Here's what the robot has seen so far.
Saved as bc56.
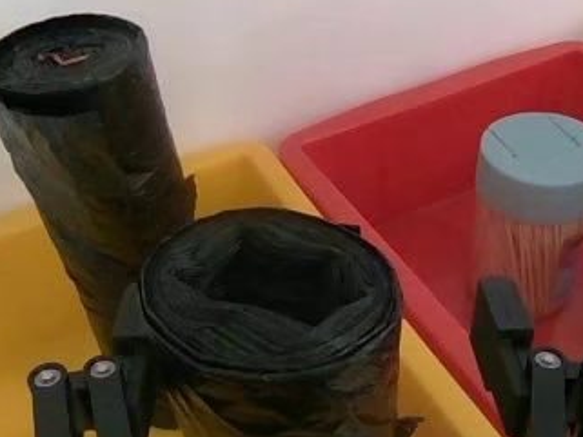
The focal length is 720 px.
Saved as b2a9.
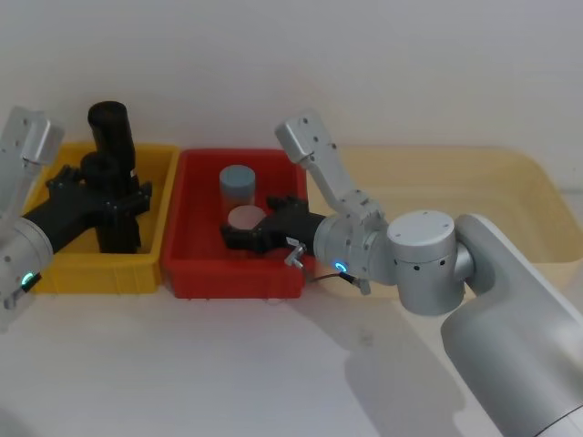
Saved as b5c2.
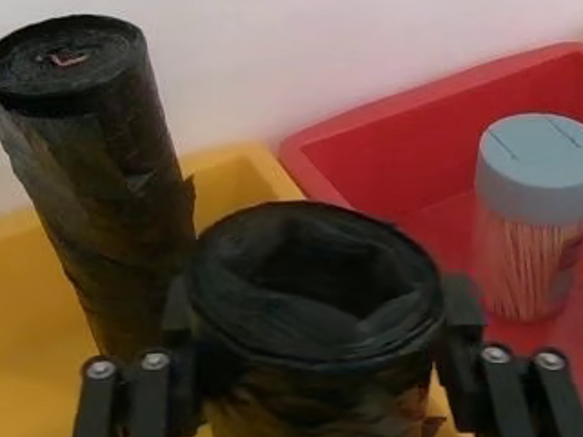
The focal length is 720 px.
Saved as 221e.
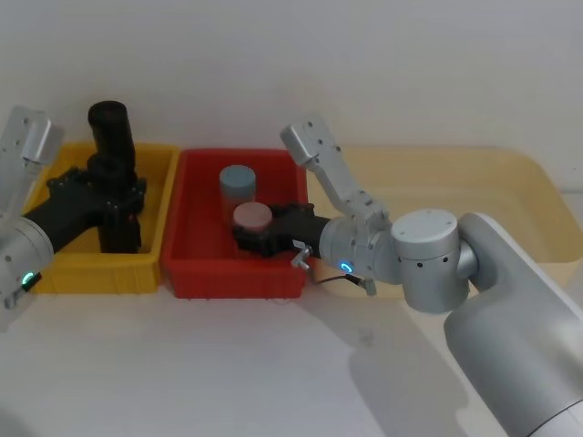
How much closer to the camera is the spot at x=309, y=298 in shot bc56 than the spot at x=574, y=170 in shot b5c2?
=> 127 mm
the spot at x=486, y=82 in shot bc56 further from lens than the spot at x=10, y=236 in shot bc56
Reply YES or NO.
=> YES
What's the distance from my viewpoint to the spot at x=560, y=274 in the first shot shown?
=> 307 mm
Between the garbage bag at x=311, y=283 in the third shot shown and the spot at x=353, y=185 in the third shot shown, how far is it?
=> 213 mm
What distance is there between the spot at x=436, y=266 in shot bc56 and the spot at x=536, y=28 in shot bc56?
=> 141 mm
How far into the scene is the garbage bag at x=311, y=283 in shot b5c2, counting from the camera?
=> 151 mm
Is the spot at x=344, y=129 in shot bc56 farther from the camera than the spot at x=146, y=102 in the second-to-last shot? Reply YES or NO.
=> YES
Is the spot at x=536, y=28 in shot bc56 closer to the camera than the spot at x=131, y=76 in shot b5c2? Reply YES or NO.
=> NO
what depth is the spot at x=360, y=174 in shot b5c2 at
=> 359 mm
